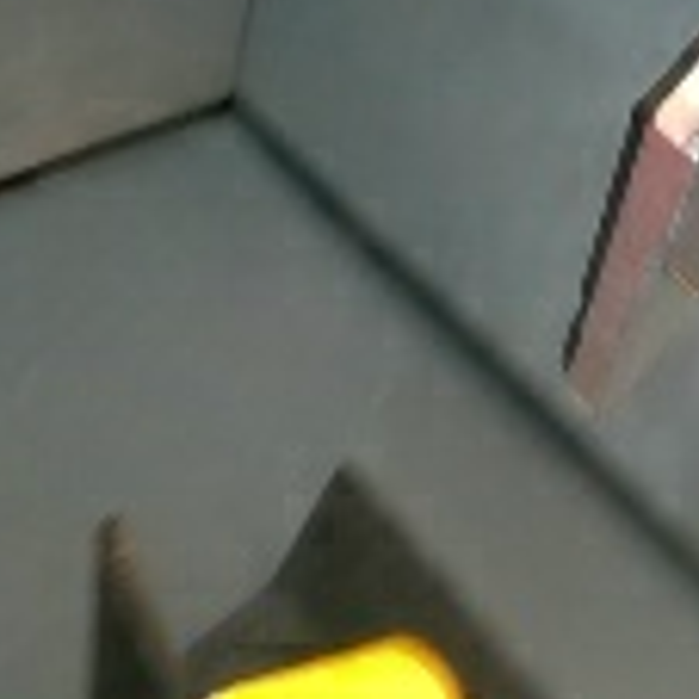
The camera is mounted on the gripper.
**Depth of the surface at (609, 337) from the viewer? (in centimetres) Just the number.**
12.1

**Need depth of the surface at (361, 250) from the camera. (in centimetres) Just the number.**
48.1

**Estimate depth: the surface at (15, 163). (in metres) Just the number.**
0.441

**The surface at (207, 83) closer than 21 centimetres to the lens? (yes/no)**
No

